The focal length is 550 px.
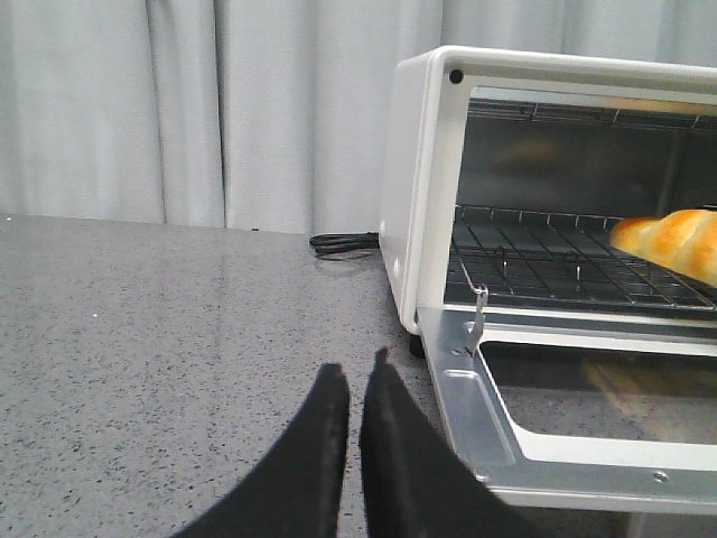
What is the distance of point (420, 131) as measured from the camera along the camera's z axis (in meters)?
0.33

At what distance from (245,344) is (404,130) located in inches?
7.57

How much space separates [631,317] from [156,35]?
1.836 feet

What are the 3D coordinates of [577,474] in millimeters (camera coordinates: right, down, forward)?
(89, 93, 227)

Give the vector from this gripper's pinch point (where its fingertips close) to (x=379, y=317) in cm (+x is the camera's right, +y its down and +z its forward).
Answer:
(1.7, 2.5, 33.6)

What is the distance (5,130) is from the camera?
660mm

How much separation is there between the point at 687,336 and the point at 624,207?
0.23 metres

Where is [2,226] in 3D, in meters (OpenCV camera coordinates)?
(-0.399, -0.022, 0.625)

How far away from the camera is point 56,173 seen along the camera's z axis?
67.1 cm

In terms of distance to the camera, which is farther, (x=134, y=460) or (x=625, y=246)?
(x=625, y=246)

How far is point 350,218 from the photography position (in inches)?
27.48

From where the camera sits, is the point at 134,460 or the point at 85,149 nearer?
the point at 134,460

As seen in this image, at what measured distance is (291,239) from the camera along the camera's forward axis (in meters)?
0.65

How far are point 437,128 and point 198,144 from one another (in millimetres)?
404

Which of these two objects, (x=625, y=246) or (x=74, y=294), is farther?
(x=74, y=294)

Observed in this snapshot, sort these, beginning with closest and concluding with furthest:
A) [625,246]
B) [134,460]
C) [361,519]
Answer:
[361,519]
[134,460]
[625,246]

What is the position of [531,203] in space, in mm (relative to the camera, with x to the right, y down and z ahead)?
(169, -43, 544)

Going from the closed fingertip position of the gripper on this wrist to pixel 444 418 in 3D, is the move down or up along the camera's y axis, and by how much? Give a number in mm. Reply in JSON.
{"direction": "down", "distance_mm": 48}

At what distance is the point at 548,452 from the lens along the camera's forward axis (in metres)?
0.24

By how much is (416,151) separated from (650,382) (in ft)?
0.73

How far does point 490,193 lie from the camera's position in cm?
53.2

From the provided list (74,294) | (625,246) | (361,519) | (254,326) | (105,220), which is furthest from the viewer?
(105,220)

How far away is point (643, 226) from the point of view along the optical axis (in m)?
0.37

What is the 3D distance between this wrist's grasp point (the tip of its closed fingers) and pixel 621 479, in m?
0.17

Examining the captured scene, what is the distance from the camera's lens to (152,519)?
0.778 ft

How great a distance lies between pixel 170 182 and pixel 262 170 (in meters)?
0.11

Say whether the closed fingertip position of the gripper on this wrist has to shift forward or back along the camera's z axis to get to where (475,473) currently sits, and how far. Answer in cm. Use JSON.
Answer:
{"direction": "forward", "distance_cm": 10.7}
